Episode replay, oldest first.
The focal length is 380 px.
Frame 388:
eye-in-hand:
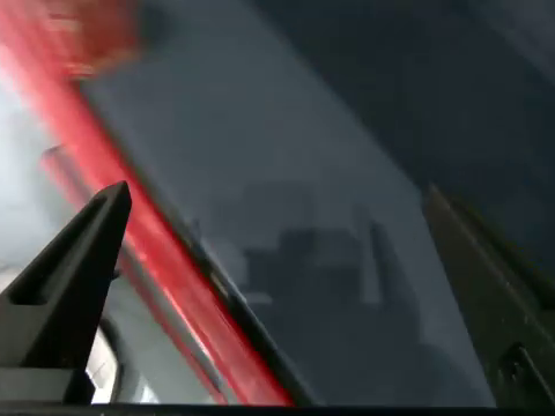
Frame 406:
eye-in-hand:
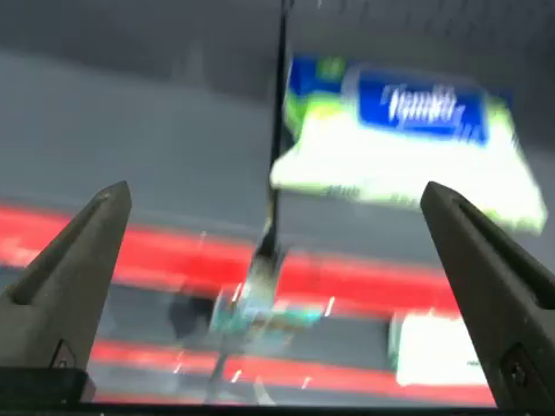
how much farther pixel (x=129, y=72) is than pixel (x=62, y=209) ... 3 in
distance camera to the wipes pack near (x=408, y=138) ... 11 in
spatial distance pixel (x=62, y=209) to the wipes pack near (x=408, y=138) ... 9 in
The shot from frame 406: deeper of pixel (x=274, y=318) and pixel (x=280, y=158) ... Pixel (x=274, y=318)
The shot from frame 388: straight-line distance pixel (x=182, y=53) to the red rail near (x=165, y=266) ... 6 in
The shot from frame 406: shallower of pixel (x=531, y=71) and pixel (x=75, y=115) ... Pixel (x=75, y=115)
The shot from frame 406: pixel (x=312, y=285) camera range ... 11 in
